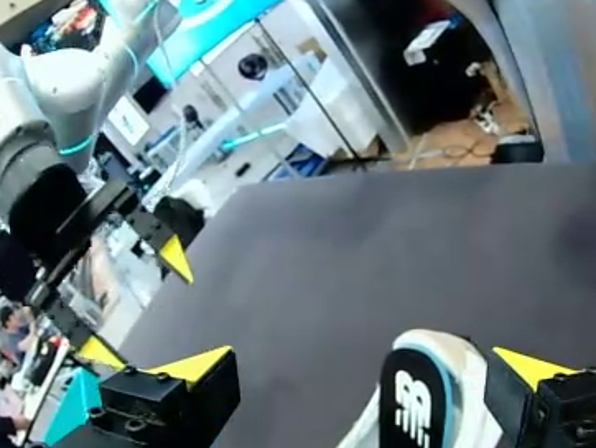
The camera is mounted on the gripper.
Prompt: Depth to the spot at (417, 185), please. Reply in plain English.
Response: It's 20.9 in away.

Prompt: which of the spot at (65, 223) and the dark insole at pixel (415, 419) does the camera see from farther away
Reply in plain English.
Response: The spot at (65, 223) is the more distant one.

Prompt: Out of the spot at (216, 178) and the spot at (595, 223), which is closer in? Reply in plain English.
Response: The spot at (595, 223), I think.

